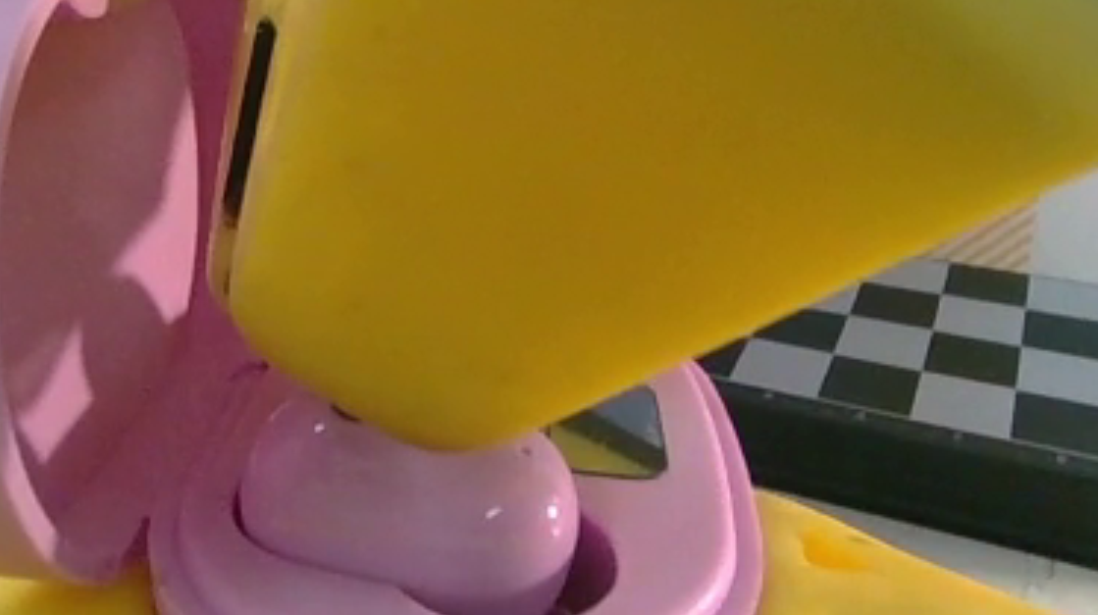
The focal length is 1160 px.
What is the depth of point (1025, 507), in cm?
46.9
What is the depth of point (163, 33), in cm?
8.9
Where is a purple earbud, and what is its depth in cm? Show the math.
Pixel: (410, 516)
Endpoints: (238, 495), (574, 536)
Size in pixels = √((574 - 238)² + (536 - 495)²) = 338 px
Real size ≈ 2.1 cm
Depth = focal length · real size / size in pixels = 1160 · 2.1 / 338 = 7.2 cm
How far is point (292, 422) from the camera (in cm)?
7.2
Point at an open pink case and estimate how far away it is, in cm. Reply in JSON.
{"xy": [27, 286], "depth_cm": 7.3}
